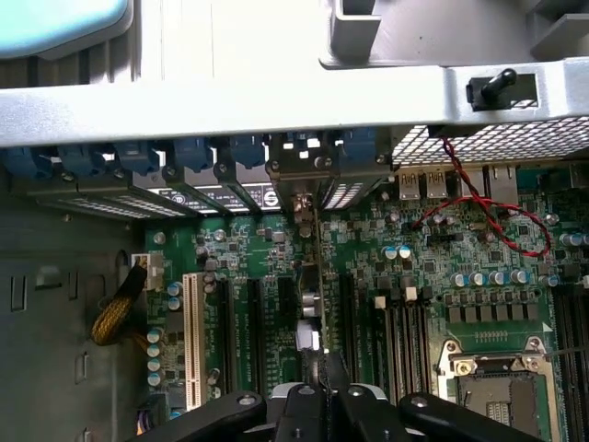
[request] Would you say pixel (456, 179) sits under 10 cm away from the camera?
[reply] nope
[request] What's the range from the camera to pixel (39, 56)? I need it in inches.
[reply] ~9.9 in
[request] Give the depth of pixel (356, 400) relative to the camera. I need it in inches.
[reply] ~4.0 in
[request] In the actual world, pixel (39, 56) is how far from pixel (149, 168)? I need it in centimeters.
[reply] ~19.6 cm
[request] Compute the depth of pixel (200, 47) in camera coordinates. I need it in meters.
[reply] ~0.273 m
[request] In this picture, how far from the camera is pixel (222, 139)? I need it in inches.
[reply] ~5.4 in
